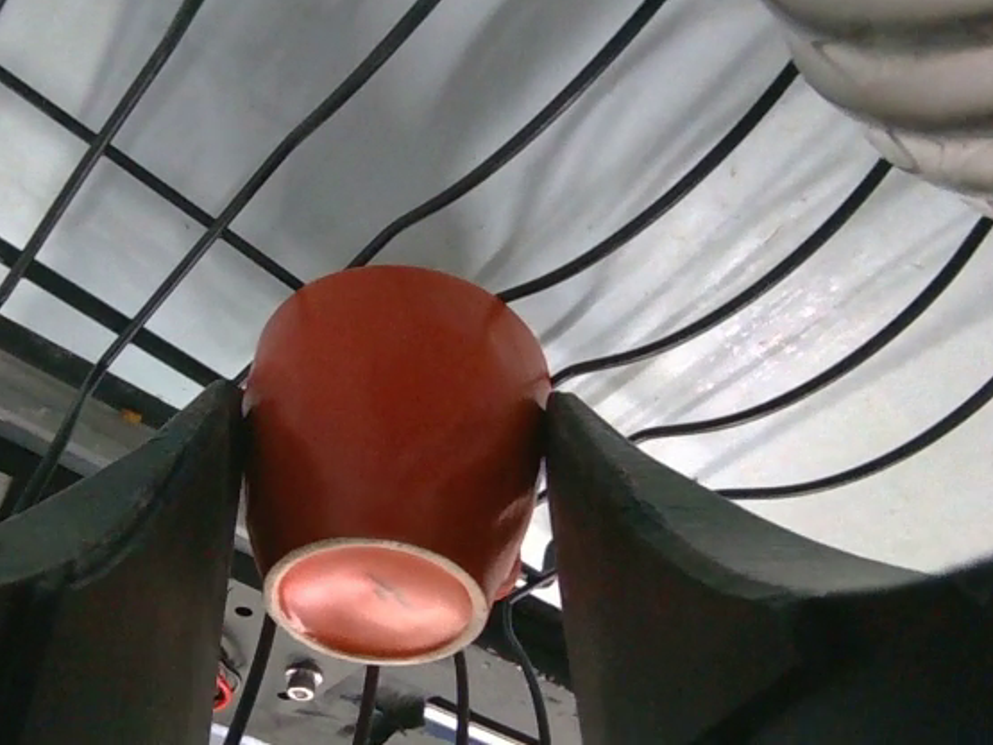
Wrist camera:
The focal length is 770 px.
Prompt: If you sort the small orange-red cup at (396, 423) and the ribbed cup at (977, 47) by x ascending, which is at index 0, the ribbed cup at (977, 47) or the small orange-red cup at (396, 423)?
Response: the small orange-red cup

Prompt: A box must be placed so both the ribbed cup at (977, 47) and the small orange-red cup at (396, 423) are to its left in the image. Which one should it sit just beside, the small orange-red cup at (396, 423) or the ribbed cup at (977, 47)?
Response: the ribbed cup

Prompt: Subtracting the camera distance of the ribbed cup at (977, 47) from that of the small orange-red cup at (396, 423), is the result negative or positive?
Response: positive

Prompt: Would the small orange-red cup at (396, 423) need a longer hook than the ribbed cup at (977, 47) to pull it in to the camera?
Response: yes

Prompt: Viewed upside down, would the small orange-red cup at (396, 423) look lower in the photo than the ribbed cup at (977, 47)?
Response: no

